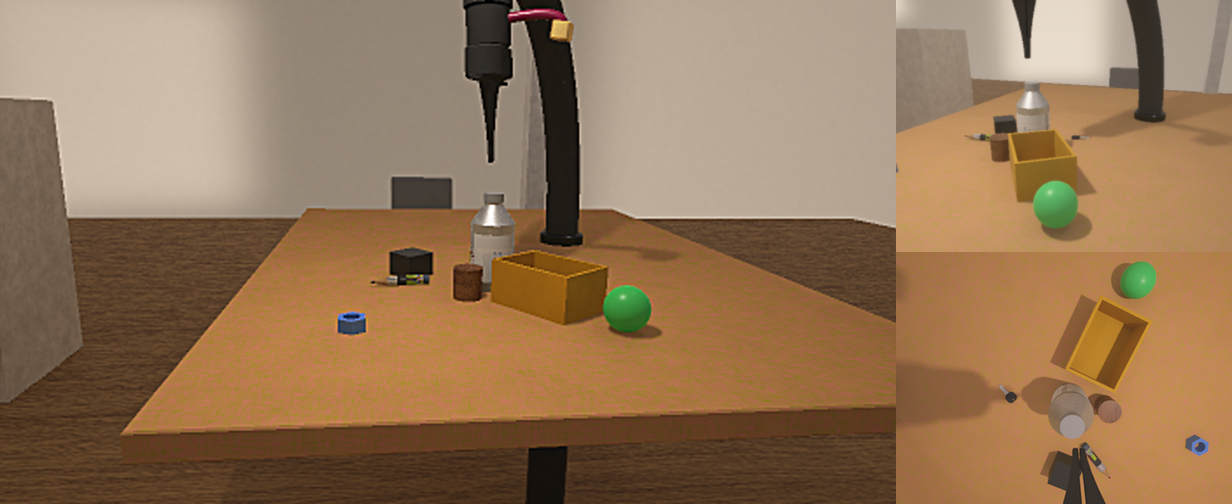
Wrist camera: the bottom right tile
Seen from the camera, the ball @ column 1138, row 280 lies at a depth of 28.5 cm.
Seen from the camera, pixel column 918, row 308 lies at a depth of 34.3 cm.
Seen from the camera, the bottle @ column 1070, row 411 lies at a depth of 23.5 cm.
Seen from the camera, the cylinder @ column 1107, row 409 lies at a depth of 31.8 cm.
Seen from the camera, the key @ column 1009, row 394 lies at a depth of 35.8 cm.
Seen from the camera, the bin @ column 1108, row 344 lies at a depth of 34.6 cm.
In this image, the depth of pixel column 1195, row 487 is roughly 38.3 cm.
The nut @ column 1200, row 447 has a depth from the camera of 36.5 cm.
